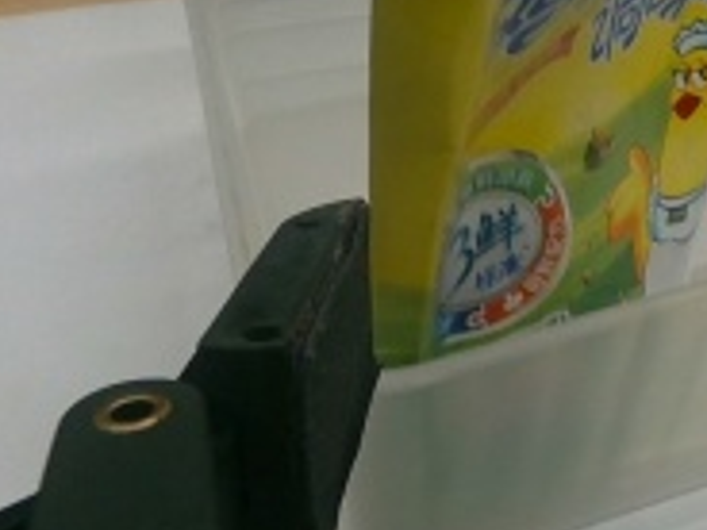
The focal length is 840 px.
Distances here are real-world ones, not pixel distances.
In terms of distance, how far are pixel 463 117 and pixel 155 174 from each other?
233 millimetres

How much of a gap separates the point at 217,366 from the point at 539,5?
0.076 m

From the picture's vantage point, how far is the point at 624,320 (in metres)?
0.144

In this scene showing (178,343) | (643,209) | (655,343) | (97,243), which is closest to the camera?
(655,343)

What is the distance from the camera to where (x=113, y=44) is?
396 millimetres

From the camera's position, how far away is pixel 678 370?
0.162m

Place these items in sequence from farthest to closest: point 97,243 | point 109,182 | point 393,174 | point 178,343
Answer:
1. point 109,182
2. point 97,243
3. point 178,343
4. point 393,174

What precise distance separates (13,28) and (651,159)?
12.96 inches

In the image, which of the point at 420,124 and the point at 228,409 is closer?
the point at 228,409

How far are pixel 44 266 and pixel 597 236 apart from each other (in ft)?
0.629

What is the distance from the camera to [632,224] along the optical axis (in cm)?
18.4

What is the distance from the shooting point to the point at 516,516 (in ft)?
0.602

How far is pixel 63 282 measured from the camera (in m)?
0.285

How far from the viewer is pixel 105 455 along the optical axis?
0.219 ft

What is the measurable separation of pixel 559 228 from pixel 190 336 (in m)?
0.138

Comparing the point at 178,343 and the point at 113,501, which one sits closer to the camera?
the point at 113,501

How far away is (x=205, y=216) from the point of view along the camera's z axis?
11.99 inches

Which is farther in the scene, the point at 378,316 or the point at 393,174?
the point at 378,316

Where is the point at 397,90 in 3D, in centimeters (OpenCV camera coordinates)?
(0.6, -2.2, 10.4)

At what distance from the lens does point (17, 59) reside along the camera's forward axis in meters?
0.389

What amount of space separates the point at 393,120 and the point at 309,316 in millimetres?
39

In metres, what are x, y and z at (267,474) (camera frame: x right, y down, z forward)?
(-0.007, 0.019, 0.078)

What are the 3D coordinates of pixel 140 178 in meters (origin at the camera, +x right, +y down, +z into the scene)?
(-0.077, -0.033, 0.323)
